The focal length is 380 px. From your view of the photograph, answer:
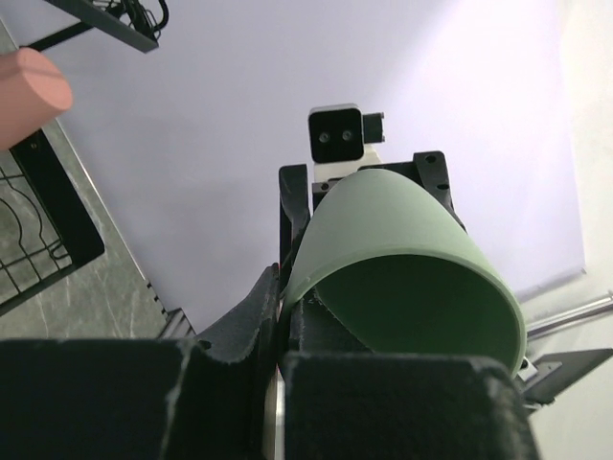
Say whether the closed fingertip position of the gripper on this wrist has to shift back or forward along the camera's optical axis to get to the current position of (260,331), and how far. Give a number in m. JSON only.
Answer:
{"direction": "back", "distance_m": 0.064}

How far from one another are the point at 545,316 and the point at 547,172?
1.008 ft

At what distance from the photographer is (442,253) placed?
0.329ft

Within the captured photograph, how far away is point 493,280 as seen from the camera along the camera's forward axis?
101 millimetres

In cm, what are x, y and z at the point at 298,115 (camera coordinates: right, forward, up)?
(-1.2, 67.7, 21.1)

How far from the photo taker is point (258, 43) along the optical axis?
63.8 cm

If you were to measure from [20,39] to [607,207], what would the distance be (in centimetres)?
118.2

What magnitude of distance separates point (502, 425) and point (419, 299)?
140mm

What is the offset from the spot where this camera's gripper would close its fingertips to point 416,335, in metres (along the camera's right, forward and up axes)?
(0.052, 0.006, -0.025)

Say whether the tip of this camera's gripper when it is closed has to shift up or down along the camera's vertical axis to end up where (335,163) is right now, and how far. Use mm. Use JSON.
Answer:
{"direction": "up", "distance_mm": 73}

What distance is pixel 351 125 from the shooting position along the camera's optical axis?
29.0 centimetres

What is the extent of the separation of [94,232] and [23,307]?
0.379 feet

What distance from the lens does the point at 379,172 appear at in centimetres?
17.5

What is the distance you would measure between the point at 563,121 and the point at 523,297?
38.7cm

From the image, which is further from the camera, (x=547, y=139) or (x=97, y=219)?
(x=547, y=139)

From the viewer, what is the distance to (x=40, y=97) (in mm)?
342

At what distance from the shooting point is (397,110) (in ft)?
2.267

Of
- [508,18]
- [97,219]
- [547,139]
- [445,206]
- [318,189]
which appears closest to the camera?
[445,206]

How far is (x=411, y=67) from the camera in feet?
2.193

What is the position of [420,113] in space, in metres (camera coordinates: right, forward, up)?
(0.214, 0.696, 0.222)

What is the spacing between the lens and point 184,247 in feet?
2.424

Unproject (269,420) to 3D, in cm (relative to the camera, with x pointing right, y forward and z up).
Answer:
(-0.7, 7.4, -3.7)

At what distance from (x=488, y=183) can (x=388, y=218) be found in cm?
73.0

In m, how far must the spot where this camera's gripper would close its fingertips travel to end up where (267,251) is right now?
0.607

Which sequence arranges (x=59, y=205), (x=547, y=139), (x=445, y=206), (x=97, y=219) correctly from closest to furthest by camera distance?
(x=445, y=206)
(x=59, y=205)
(x=97, y=219)
(x=547, y=139)

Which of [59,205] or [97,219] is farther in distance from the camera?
[97,219]

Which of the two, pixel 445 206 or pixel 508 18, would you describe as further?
pixel 508 18
